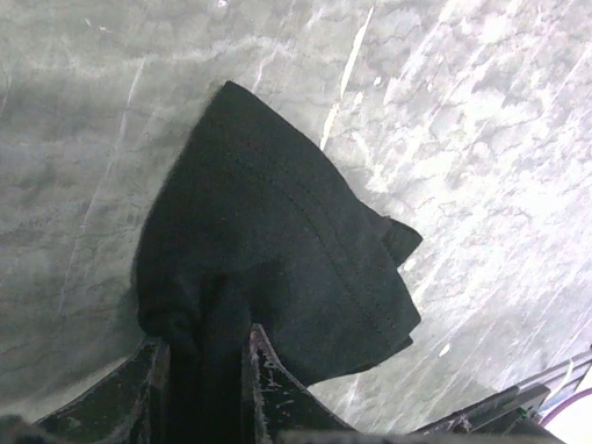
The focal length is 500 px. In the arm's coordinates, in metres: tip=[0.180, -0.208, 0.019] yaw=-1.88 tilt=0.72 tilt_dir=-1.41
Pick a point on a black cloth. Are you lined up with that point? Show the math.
Black cloth: pixel (268, 251)
Spot straight below the gripper: (192, 310)
Offset right in the image ≈ 0.024 m
Offset up in the image ≈ 0.017 m
Image right, in the arm's axes = (cos(yaw), sin(yaw)) = (cos(-1.88), sin(-1.88)) = (-0.304, -0.953)
Image up, in the arm's axes = (-sin(yaw), cos(yaw)) = (0.953, -0.304)
Move = offset right × image right + offset up × image up = 0.024 × (-0.304, -0.953) + 0.017 × (0.953, -0.304) = (0.009, -0.028) m
New position = tip + move = (0.180, -0.208) + (0.009, -0.028) = (0.189, -0.236) m
Distance to move = √(0.009² + (-0.028)²) = 0.029 m
Lined up (within 0.02 m)? 0.029 ≥ 0.02, so no
